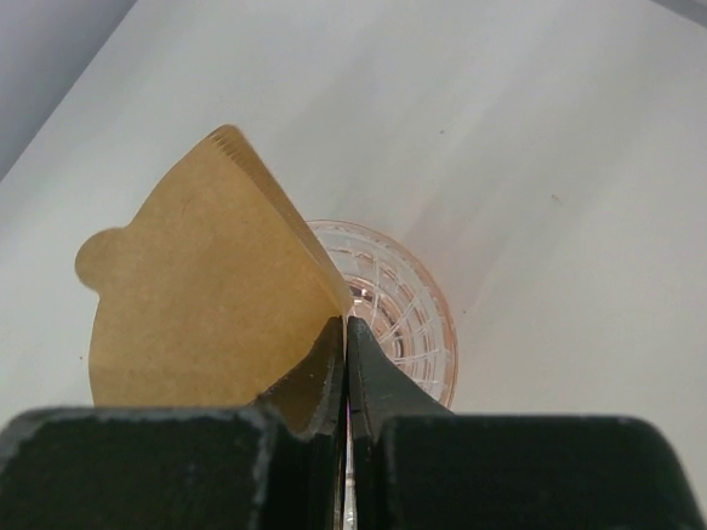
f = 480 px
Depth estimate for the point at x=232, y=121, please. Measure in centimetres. Roughly 44.0 centimetres.
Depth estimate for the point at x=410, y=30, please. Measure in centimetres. Roughly 41.8 centimetres.
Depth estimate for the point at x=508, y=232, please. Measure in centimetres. Roughly 37.5 centimetres.
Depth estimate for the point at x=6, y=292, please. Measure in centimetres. Roughly 46.0 centimetres.
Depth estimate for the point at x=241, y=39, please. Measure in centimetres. Roughly 45.2 centimetres.
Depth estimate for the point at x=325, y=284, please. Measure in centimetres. Roughly 14.0 centimetres.
